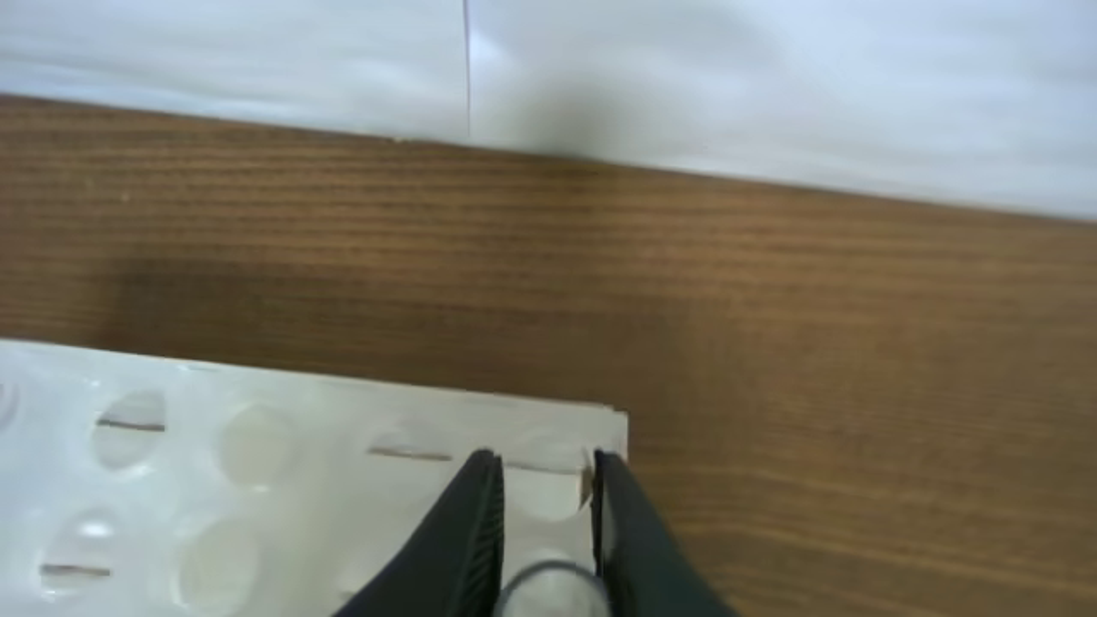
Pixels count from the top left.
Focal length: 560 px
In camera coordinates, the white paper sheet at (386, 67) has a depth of 0.223 m.
